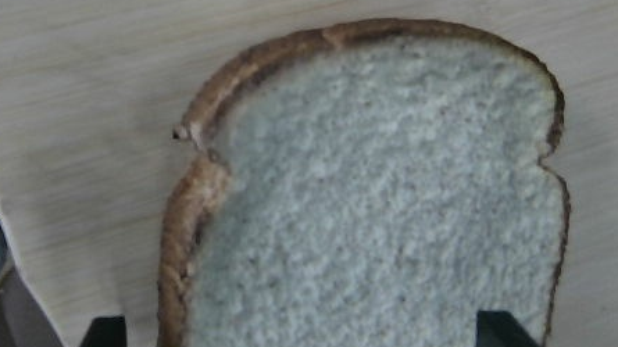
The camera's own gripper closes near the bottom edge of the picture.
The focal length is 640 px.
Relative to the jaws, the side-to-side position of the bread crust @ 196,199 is 2.4cm left.
